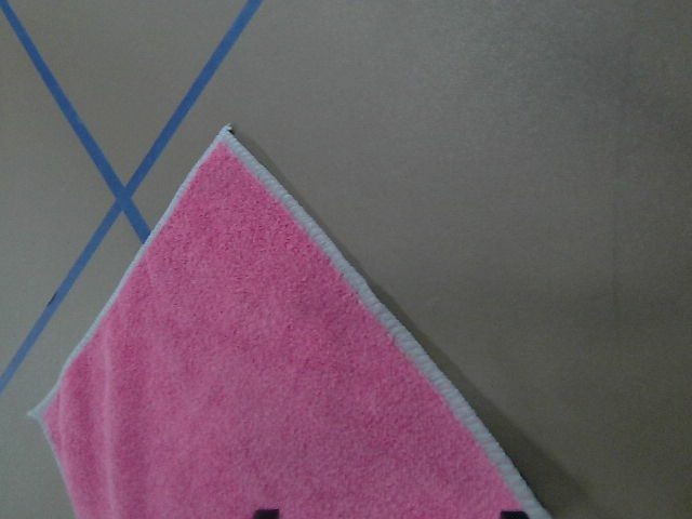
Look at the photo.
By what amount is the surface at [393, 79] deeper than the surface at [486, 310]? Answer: About 33 mm
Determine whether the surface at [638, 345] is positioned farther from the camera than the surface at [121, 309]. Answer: Nope
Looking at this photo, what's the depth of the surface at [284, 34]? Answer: About 264 mm
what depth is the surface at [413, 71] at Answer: About 221 mm
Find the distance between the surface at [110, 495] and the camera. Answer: About 287 mm
